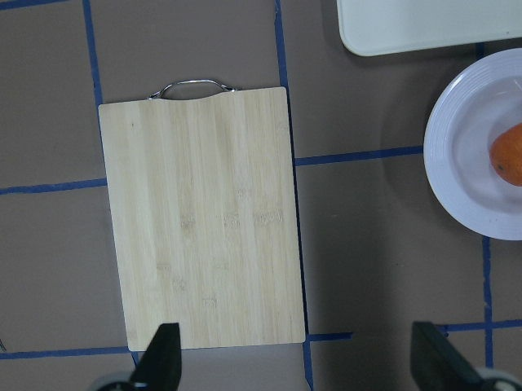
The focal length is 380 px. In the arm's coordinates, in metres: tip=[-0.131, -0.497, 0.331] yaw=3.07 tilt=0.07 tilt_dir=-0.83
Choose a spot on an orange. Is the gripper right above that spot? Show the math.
Orange: at (506, 147)
Going straight down, the gripper lands at: (288, 225)
Error right in the image: about 0.245 m
Error up in the image: about 0.092 m
Image right, in the arm's axes = (cos(yaw), sin(yaw)) = (cos(3.07), sin(3.07)) = (-0.997, 0.072)
Image up, in the arm's axes = (-sin(yaw), cos(yaw)) = (-0.072, -0.997)
Move = error right * image right + error up * image up = 0.245 * (-0.997, 0.072) + 0.092 * (-0.072, -0.997) = (-0.251, -0.074) m
Goal = tip + move = (-0.131, -0.497) + (-0.251, -0.074) = (-0.382, -0.571) m
Distance to move = sqrt((-0.251)^2 + (-0.074)^2) = 0.262 m
Lined up (within 0.02 m)? 0.262 >= 0.02, so no
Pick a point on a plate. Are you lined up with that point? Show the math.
Plate: at (479, 106)
Going straight down, the gripper lands at: (288, 225)
Error right in the image: about 0.230 m
Error up in the image: about 0.143 m
Image right, in the arm's axes = (cos(yaw), sin(yaw)) = (cos(3.07), sin(3.07)) = (-0.997, 0.072)
Image up, in the arm's axes = (-sin(yaw), cos(yaw)) = (-0.072, -0.997)
Move = error right * image right + error up * image up = 0.230 * (-0.997, 0.072) + 0.143 * (-0.072, -0.997) = (-0.240, -0.126) m
Goal = tip + move = (-0.131, -0.497) + (-0.240, -0.126) = (-0.371, -0.623) m
Distance to move = sqrt((-0.240)^2 + (-0.126)^2) = 0.271 m
Lined up (within 0.02 m)? 0.271 >= 0.02, so no
